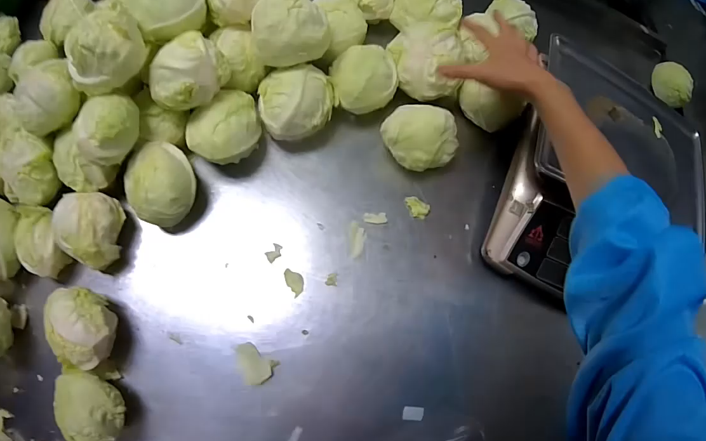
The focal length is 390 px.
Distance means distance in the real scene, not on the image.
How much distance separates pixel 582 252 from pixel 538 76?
0.615 feet

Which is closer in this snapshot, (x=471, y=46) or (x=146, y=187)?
(x=146, y=187)

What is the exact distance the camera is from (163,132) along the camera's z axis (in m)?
0.431

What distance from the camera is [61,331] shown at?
0.337 meters

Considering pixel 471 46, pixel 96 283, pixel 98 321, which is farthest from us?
pixel 471 46

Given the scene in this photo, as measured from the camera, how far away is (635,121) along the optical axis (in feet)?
1.515

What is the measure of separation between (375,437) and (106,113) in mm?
482

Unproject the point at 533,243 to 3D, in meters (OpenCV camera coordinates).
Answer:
(0.226, 0.031, 0.452)

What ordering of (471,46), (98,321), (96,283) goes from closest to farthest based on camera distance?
1. (98,321)
2. (96,283)
3. (471,46)

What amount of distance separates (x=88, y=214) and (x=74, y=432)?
0.864ft

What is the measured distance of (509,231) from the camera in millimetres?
454

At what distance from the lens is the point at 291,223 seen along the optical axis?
487mm

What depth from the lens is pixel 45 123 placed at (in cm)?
35.5

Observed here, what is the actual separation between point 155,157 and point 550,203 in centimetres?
46.8

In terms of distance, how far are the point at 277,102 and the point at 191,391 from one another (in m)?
0.371

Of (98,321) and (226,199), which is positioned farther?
(226,199)

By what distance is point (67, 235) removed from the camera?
376 millimetres

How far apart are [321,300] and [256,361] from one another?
0.109m

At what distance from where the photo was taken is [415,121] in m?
0.449

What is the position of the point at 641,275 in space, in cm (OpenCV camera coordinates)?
(18.9, 3.9, 20.4)

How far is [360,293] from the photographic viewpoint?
1.570ft

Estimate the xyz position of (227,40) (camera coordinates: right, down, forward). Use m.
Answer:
(-0.161, -0.232, 0.449)

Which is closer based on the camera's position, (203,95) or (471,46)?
(203,95)
